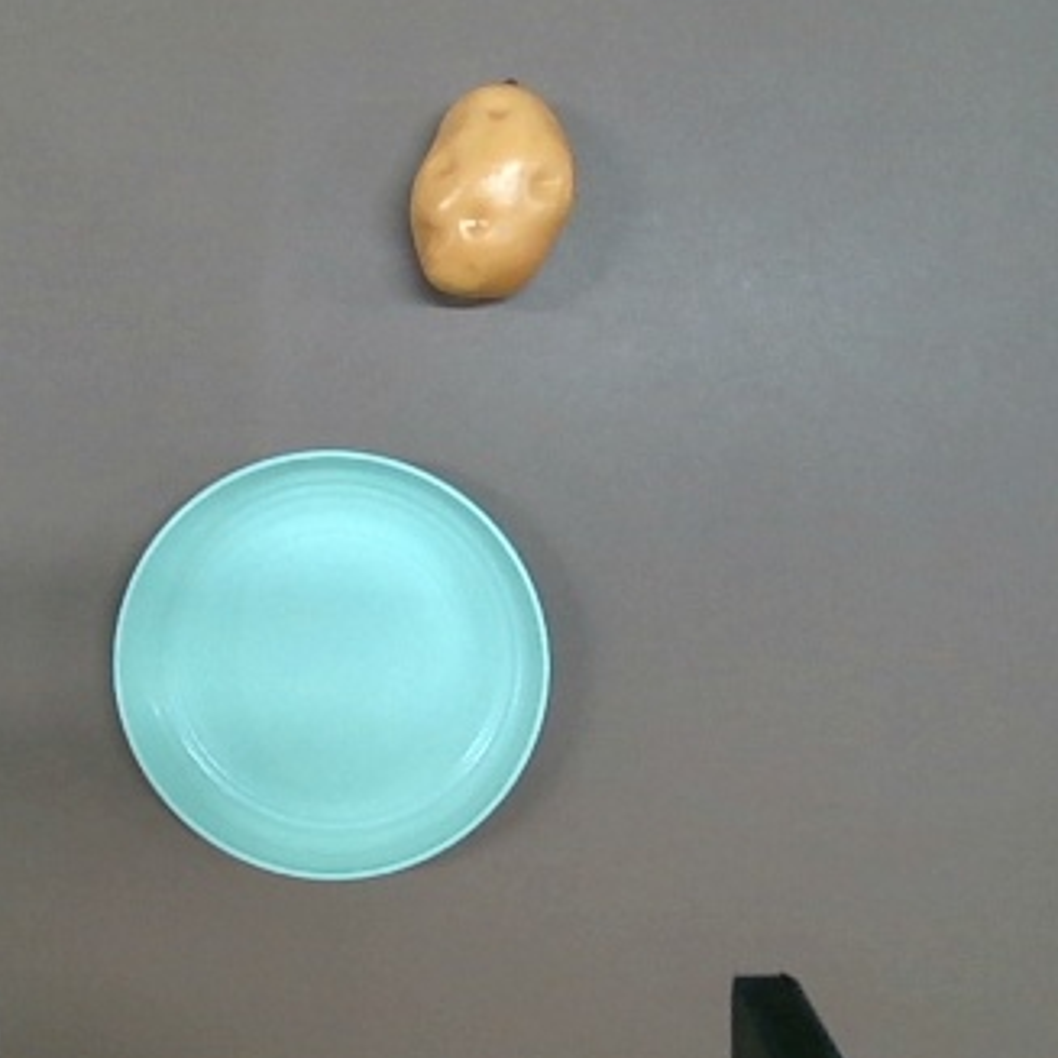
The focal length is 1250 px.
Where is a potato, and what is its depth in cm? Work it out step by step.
Position in the image: (493, 189)
Opposite edges: (446, 293), (538, 97)
Size in the image = sqrt((538 - 446)^2 + (293 - 97)^2) = 217 px
True size ≈ 9.1 cm
Depth = focal length * true size / size in the image = 1250 * 9.1 / 217 = 52.4 cm
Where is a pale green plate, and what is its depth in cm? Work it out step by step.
Position in the image: (328, 626)
Opposite edges: (179, 512), (483, 817)
Size in the image = sqrt((483 - 179)^2 + (817 - 512)^2) = 431 px
True size ≈ 19.7 cm
Depth = focal length * true size / size in the image = 1250 * 19.7 / 431 = 57.1 cm
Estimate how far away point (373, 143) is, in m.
0.569
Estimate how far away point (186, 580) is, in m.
0.573
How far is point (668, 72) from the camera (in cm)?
56.6
